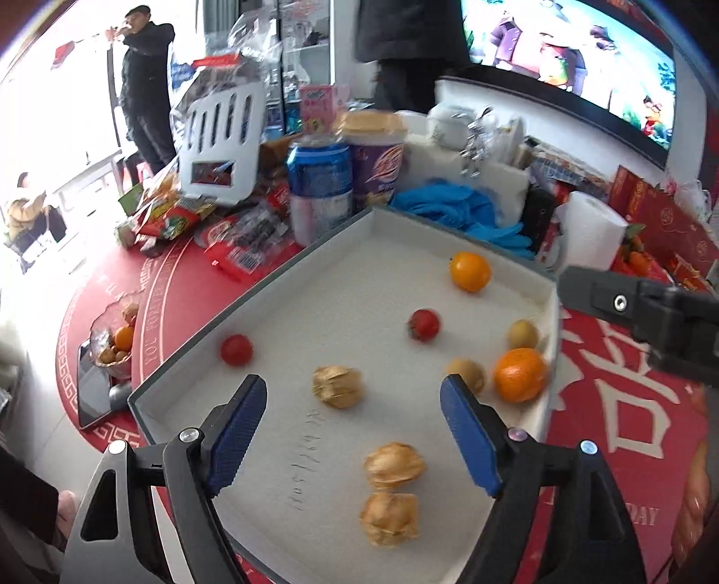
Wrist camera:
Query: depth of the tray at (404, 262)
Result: 0.262 metres
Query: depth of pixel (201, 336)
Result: 0.161 metres
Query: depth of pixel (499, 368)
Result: 0.156 metres
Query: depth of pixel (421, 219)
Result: 0.262 metres
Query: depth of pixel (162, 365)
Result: 0.142 metres
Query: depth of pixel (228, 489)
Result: 0.121 metres
